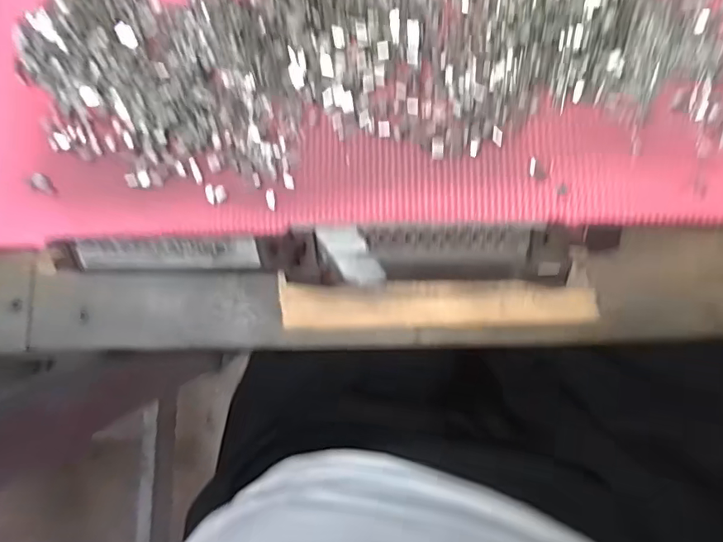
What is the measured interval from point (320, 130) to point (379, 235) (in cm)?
7.3

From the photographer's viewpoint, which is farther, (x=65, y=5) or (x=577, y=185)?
(x=65, y=5)

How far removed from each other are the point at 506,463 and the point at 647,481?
9.8 centimetres

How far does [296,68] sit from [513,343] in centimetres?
20.1

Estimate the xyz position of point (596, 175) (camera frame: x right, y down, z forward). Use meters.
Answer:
(0.127, -0.052, 0.252)

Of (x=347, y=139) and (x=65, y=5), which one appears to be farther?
(x=65, y=5)

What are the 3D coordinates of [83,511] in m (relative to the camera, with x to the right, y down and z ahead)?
(-0.590, 0.516, 1.162)

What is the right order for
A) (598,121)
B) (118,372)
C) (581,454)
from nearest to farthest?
(598,121) < (581,454) < (118,372)

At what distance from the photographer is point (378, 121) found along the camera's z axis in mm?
277

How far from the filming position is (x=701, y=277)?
0.24 m

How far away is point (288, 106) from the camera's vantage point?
289mm

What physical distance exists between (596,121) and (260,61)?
0.636 feet

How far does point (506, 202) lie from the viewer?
0.854 ft

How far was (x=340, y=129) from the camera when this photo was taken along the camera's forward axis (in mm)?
283

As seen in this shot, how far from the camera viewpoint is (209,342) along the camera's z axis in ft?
1.00

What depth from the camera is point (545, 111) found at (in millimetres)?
258

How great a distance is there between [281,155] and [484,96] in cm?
11.9

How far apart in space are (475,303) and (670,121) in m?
0.14

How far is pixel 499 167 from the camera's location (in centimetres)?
26.3

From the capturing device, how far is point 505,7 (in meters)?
0.26

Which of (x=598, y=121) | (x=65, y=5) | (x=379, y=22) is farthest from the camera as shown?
(x=65, y=5)

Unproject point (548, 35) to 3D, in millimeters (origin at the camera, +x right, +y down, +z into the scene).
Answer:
(102, -128, 255)

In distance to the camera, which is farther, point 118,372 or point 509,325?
point 118,372
